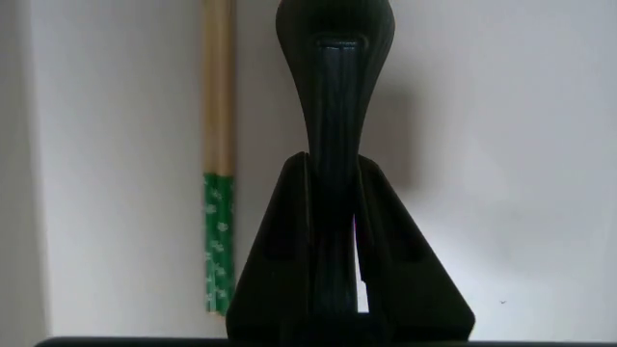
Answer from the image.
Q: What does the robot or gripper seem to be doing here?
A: It seems to be moving over a pale surface close to a pair of thin sticks, perhaps to pick them up.
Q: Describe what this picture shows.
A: A dark gripper reaches over a pale surface, with two thin tan sticks with green patterned ends lying to its left.
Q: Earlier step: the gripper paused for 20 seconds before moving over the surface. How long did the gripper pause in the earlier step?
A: 20 seconds
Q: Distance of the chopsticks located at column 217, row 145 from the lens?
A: 15.7 cm
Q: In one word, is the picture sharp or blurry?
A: Blurry
